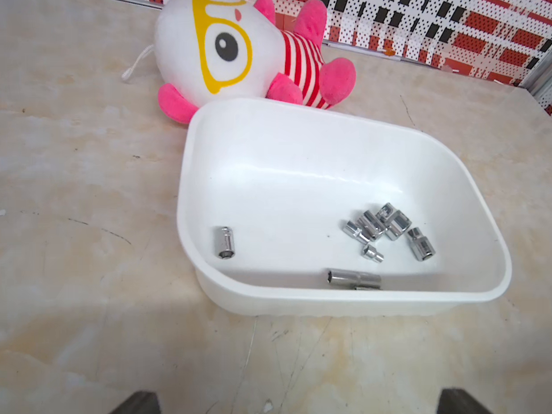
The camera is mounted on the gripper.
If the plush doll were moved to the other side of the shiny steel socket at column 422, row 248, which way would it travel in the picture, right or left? Right.
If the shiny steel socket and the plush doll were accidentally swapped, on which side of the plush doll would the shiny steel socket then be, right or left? Left.
